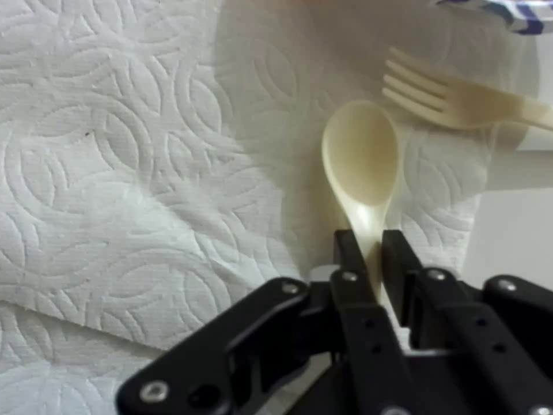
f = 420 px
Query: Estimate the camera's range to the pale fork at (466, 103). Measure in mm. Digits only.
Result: 183
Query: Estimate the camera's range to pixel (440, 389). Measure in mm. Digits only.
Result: 84
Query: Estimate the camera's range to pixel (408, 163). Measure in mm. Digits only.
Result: 182
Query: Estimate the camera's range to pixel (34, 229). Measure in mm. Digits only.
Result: 175
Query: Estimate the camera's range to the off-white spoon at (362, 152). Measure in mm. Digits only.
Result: 176
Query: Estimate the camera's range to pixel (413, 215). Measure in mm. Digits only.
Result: 180
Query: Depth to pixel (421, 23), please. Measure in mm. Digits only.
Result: 190
